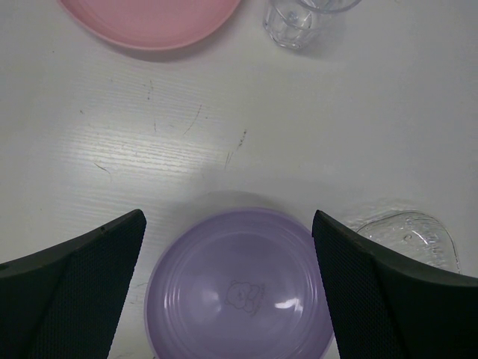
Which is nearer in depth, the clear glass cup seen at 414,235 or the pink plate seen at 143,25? pink plate
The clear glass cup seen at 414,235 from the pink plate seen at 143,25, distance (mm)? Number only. 374
